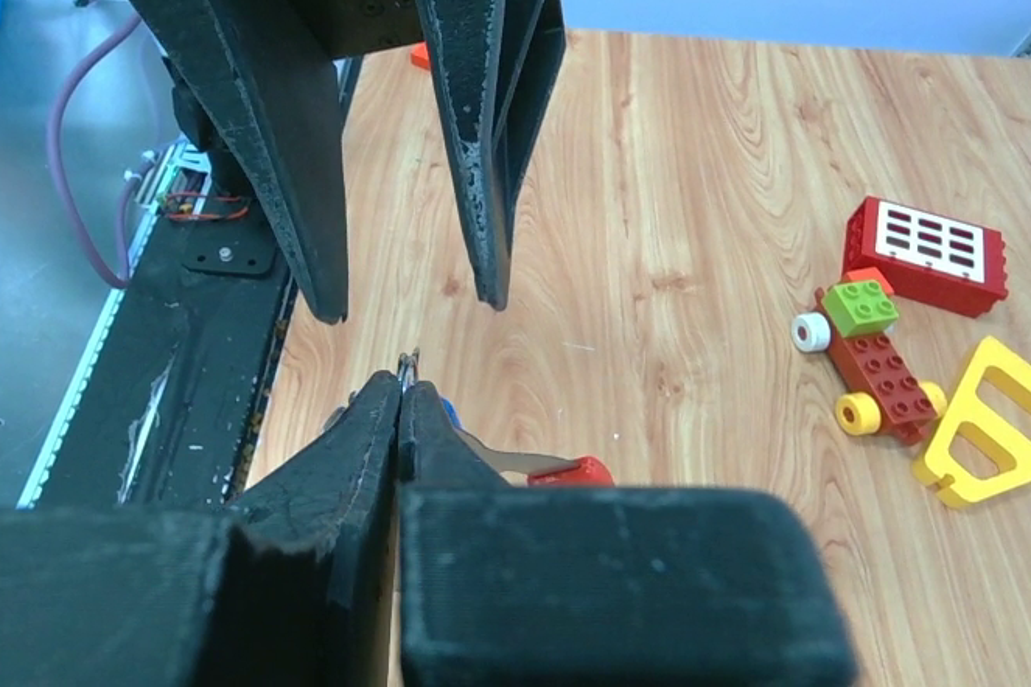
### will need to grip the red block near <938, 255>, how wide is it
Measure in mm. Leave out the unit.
68

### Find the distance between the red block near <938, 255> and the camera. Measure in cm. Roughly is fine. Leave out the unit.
49

